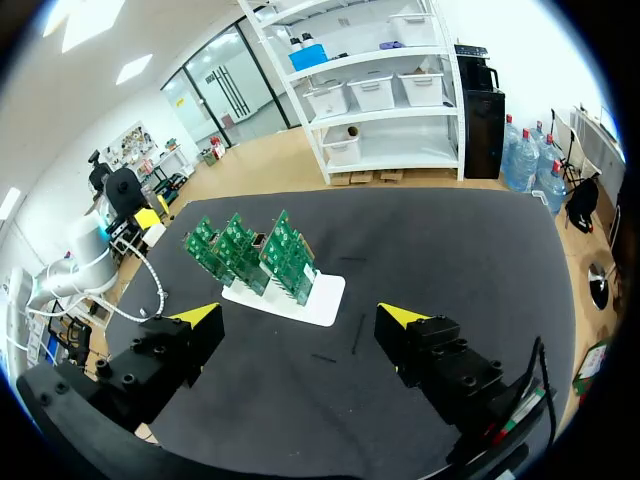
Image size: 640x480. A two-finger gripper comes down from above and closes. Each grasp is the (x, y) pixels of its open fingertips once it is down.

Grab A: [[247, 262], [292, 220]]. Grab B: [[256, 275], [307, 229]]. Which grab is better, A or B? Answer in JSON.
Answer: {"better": "B", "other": "slips"}

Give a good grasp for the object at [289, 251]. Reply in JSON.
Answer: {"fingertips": [[260, 281], [302, 222]]}

